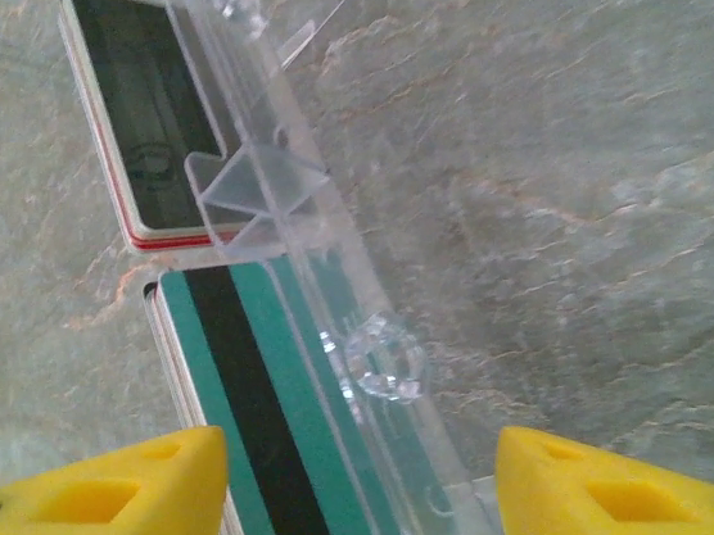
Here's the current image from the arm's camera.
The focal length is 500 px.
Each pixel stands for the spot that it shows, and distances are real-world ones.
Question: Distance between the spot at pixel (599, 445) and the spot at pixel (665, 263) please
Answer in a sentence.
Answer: A straight line from the spot at pixel (599, 445) to the spot at pixel (665, 263) would be 5.8 cm long.

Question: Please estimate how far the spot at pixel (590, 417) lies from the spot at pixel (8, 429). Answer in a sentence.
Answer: A string stretched from the spot at pixel (590, 417) to the spot at pixel (8, 429) would measure 53.1 cm.

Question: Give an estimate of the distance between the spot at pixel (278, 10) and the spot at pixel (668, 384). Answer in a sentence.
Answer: Taking depth into account, the spot at pixel (278, 10) and the spot at pixel (668, 384) are 21.7 cm apart.

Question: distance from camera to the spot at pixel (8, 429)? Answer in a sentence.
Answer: From the viewpoint of this photo, the spot at pixel (8, 429) is 47.9 cm away.

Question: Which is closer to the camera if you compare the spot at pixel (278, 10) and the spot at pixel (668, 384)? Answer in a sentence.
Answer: Of the spot at pixel (278, 10) and the spot at pixel (668, 384), the camera is closer to the spot at pixel (668, 384).

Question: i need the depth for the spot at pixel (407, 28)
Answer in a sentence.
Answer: The distance from the camera to the spot at pixel (407, 28) is 18.9 cm.

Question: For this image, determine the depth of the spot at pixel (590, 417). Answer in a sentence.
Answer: The spot at pixel (590, 417) appears at a camera distance of 15.4 cm.

